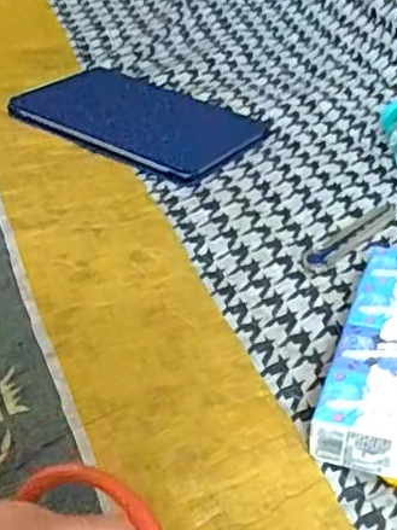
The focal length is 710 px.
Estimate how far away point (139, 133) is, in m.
0.769
